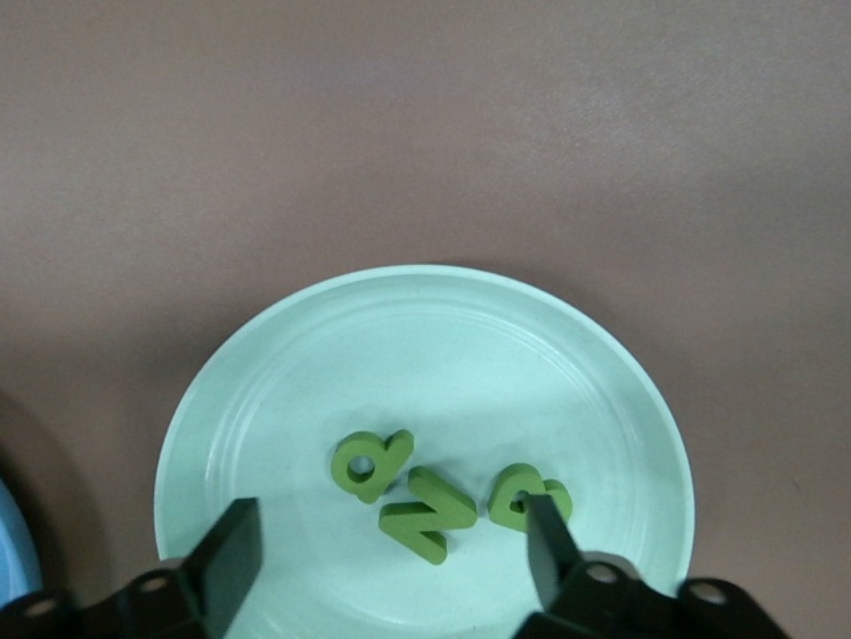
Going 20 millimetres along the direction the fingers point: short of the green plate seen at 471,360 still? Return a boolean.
True

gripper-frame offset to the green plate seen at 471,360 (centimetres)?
2.8 centimetres right, then 4.1 centimetres up, then 3.9 centimetres forward.

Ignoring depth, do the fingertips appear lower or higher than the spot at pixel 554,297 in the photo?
Lower.

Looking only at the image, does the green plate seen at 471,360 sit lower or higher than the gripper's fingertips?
Higher.

